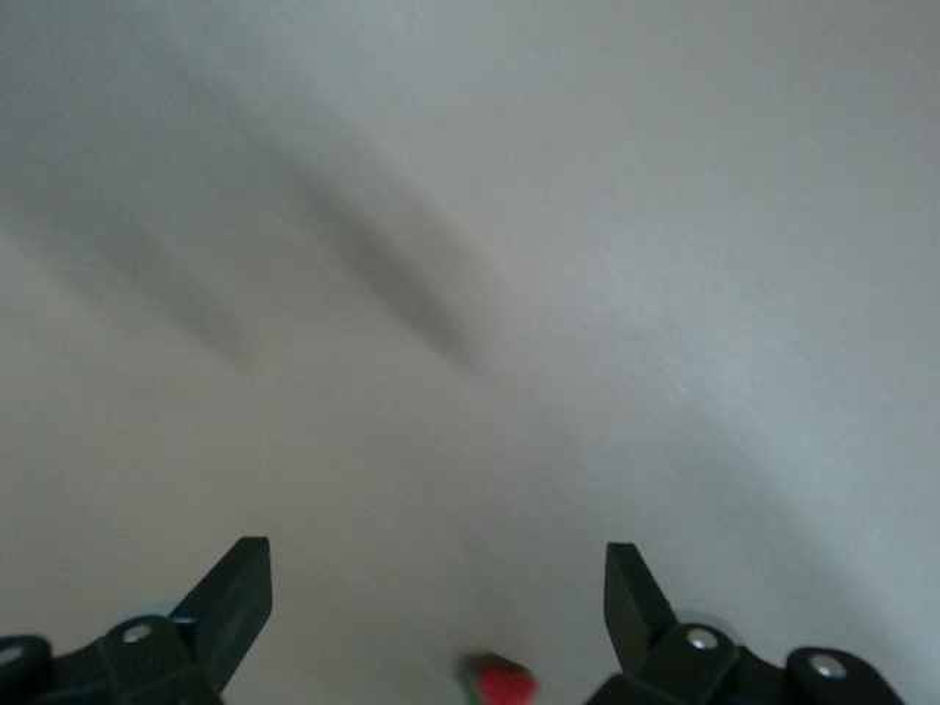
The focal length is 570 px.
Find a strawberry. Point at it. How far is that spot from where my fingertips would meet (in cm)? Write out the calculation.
Where the fingertips would meet: pixel (438, 574), depth ≈ 16.4 cm
Strawberry: pixel (500, 680), depth ≈ 28.8 cm
Ahead = object depth - fingertip depth = 28.8 - 16.4 = 12.4 cm
Right of the fingertips ≈ 2.3 cm
Down from the fingertips ≈ 10.2 cm
Straight-line distance = sqrt(ahead^2 + right^2 + down^2) = sqrt(12.4^2 + 2.3^2 + 10.2^2) = 16.2 cm
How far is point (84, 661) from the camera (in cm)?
10.3
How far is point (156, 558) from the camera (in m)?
0.277
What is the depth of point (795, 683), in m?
0.095
